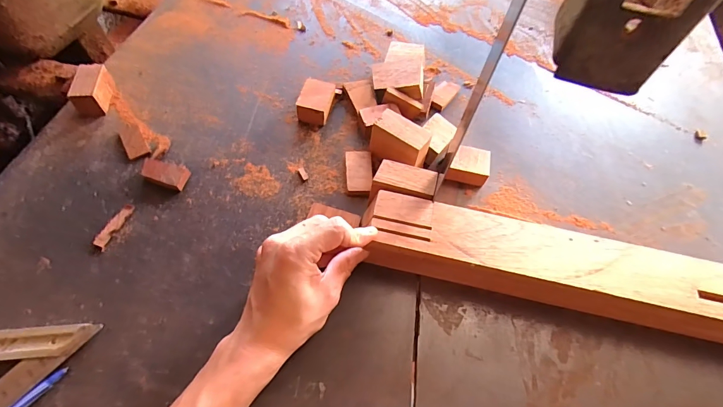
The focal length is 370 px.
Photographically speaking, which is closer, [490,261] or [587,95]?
[490,261]

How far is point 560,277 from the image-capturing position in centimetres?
31.8

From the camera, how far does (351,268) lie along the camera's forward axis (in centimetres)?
33.2

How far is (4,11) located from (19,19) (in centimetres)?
1.7

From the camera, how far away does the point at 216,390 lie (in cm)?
26.2

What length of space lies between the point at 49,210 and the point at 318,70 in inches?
13.81

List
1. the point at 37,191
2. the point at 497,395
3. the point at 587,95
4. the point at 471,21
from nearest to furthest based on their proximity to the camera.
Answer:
the point at 497,395 → the point at 37,191 → the point at 587,95 → the point at 471,21

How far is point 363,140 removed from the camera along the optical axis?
17.55 inches

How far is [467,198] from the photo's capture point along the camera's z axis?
1.362 feet

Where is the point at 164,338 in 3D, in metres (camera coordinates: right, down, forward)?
(-0.176, 0.120, 0.326)

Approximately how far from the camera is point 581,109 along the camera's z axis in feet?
1.62

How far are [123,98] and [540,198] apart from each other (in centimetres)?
52.2

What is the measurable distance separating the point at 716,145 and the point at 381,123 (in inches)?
17.62

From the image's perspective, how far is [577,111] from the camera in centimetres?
49.2

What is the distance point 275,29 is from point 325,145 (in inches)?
9.01

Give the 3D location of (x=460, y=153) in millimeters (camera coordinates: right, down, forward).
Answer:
(113, -57, 418)

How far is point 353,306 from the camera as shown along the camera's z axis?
1.150ft

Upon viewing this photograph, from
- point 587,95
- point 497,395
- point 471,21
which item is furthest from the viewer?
point 471,21

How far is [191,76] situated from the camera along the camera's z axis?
0.49 m

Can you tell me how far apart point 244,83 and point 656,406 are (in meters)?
0.56

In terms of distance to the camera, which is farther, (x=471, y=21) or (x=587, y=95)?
(x=471, y=21)

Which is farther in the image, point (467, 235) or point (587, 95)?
point (587, 95)

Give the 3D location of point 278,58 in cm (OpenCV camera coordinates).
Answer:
(-11.7, -20.4, 51.4)
